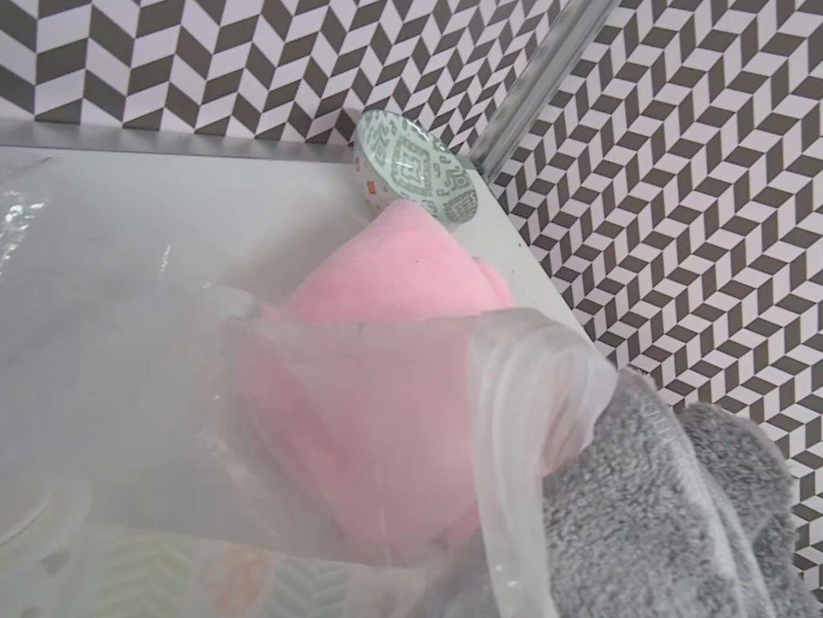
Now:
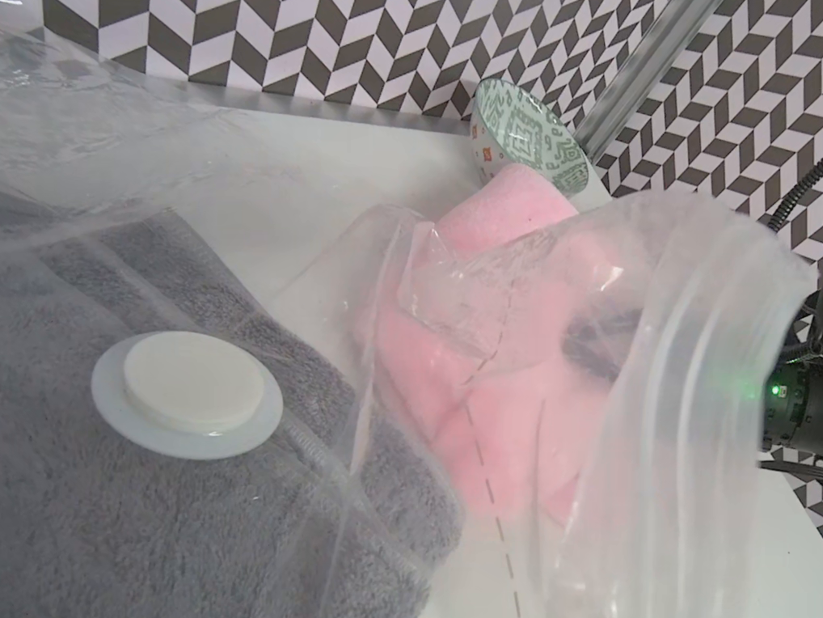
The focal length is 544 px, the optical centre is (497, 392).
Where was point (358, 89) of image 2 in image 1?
[232, 121]
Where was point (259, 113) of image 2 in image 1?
[121, 157]
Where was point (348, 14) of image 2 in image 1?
[213, 49]
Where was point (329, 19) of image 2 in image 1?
[192, 55]
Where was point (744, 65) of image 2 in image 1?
[622, 91]
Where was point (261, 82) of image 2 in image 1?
[121, 118]
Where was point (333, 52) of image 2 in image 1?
[200, 86]
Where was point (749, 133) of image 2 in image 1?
[633, 155]
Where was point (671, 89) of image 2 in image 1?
[559, 111]
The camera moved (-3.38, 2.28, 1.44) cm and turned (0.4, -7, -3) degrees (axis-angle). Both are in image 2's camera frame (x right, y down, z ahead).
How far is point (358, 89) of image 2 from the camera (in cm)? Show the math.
Same point in image 1: (232, 121)
Lens distortion: small, but non-square pixels can throw off triangulation
Estimated depth ≈ 45.8 cm
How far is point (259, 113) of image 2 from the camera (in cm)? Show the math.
Same point in image 1: (121, 157)
Lens distortion: small, but non-square pixels can throw off triangulation
Estimated depth ≈ 41.2 cm
